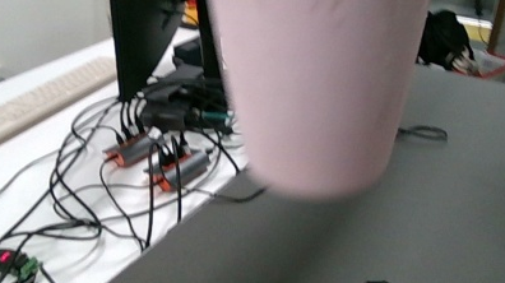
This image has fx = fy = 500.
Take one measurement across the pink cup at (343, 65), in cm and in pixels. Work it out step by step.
Real size ~ 10.1 cm
Opposite edges: (223, 65), (413, 65)
Apparent size = 413 - 223 = 190 px
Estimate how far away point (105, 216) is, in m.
0.74
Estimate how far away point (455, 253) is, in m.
0.65
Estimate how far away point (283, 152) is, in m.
0.28
